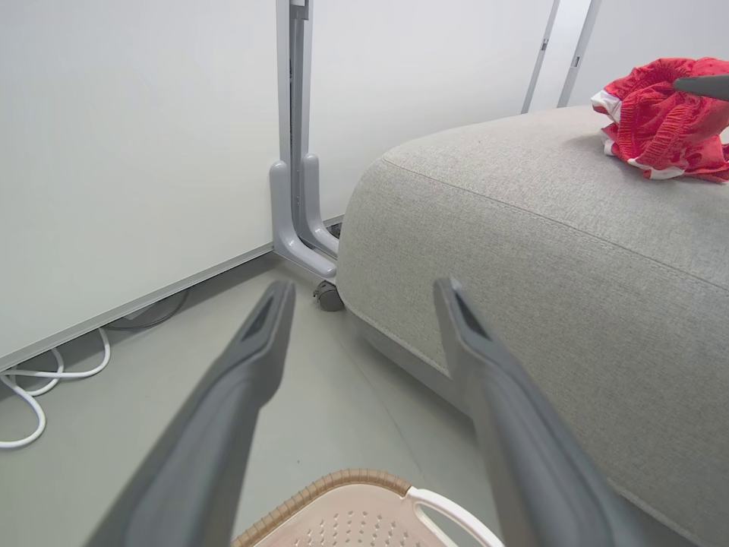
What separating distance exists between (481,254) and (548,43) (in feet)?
4.275

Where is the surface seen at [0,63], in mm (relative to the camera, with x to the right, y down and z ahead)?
(-367, -211, 355)

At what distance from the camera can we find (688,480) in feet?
0.965

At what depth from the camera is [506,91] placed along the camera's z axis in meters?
1.230

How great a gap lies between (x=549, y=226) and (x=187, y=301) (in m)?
0.640

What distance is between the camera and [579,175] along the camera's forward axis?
0.369m

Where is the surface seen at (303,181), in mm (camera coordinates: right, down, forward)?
(-121, -186, 742)

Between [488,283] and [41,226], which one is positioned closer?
[488,283]

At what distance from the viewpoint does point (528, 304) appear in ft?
1.129

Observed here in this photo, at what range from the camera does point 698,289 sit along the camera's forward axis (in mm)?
268

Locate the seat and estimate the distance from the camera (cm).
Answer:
(573, 251), 31.7 cm

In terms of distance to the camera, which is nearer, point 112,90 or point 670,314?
point 670,314

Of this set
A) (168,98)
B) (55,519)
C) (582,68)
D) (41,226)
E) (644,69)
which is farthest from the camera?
(582,68)

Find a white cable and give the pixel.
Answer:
[43, 418]

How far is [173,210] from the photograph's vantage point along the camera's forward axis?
1.865 ft

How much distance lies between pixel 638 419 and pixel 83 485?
0.592m

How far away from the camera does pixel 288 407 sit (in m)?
0.544

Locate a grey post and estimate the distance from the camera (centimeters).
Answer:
(292, 190), 75.4 centimeters

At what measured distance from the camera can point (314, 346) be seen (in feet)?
2.114

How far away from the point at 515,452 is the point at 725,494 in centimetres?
37.5
